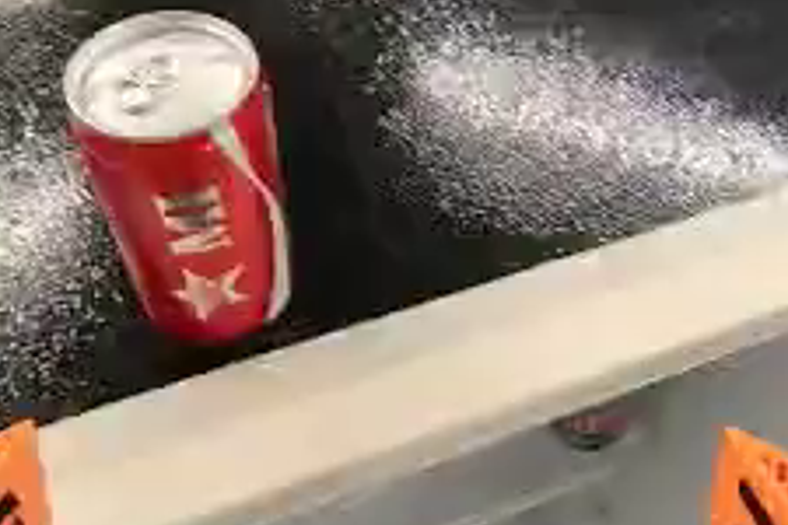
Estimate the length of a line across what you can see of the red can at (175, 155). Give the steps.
True size ~ 11.6 cm
Edges: (153, 11), (204, 343)
Apparent size = sqrt((204 - 153)**2 + (343 - 11)**2) = 336 px
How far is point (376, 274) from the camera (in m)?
0.324
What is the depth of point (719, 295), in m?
0.315
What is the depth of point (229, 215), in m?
0.270
